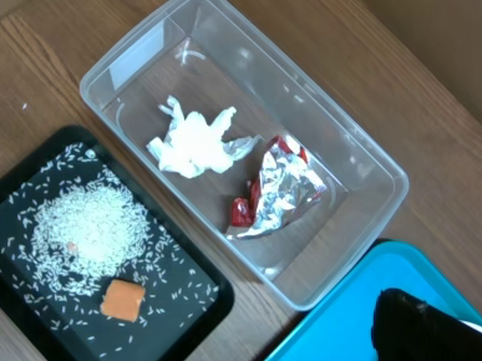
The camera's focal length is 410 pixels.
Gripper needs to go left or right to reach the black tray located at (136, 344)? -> left
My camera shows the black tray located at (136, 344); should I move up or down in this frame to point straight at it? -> down
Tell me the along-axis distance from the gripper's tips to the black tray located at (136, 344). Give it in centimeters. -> about 24.0 centimeters
